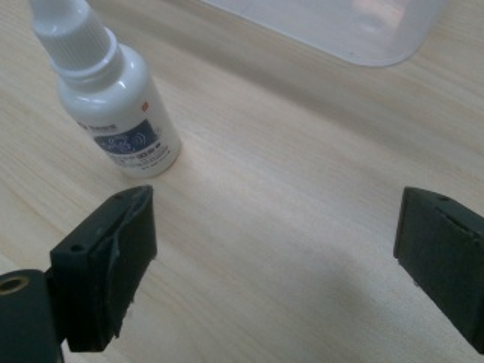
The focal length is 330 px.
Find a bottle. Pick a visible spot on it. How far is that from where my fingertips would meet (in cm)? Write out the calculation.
Where the fingertips would meet: pixel (270, 200), depth ≈ 11.2 cm
Bottle: pixel (108, 94), depth ≈ 10.0 cm
Ahead = object depth - fingertip depth = 10.0 - 11.2 = -1.2 cm
Right of the fingertips ≈ -5.0 cm
Down from the fingertips ≈ -3.3 cm
Straight-line distance = sqrt(ahead^2 + right^2 + down^2) = sqrt((-1.2)^2 + (-5.0)^2 + (-3.3)^2) = 6.1 cm
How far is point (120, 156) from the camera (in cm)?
12.5
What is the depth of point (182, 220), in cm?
13.7
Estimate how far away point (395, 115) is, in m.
0.151
